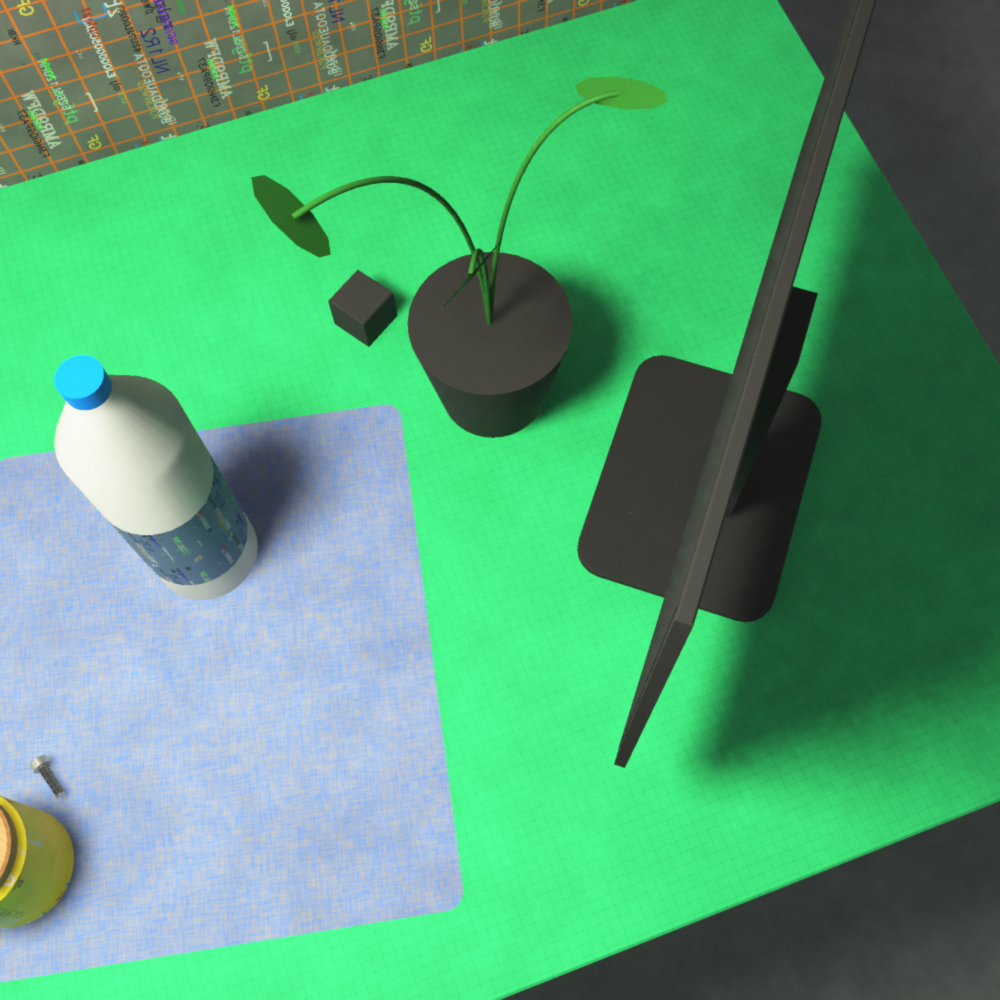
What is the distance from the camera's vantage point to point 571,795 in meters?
0.92

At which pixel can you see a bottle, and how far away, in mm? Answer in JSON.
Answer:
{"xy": [152, 479], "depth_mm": 769}

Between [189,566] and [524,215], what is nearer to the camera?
[189,566]

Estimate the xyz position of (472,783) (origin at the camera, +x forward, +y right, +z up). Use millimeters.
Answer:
(920, -22, -224)

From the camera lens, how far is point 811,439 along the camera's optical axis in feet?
3.34

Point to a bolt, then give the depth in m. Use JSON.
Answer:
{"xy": [47, 774], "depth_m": 0.917}

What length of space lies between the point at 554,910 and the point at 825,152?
0.59 metres

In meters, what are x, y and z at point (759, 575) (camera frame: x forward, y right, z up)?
(0.971, 0.216, -0.063)

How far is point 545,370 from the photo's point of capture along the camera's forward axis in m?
0.92

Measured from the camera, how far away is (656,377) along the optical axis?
104.4 centimetres

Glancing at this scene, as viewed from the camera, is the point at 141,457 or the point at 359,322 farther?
the point at 359,322

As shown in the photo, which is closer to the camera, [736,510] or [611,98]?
[611,98]

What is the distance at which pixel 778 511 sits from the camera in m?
0.99

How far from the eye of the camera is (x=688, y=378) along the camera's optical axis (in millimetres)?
1043

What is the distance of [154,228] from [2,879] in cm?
62.0

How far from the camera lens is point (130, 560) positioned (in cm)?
99.6

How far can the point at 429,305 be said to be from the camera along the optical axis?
949 millimetres

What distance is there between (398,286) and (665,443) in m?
0.29

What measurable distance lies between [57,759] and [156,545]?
214 millimetres
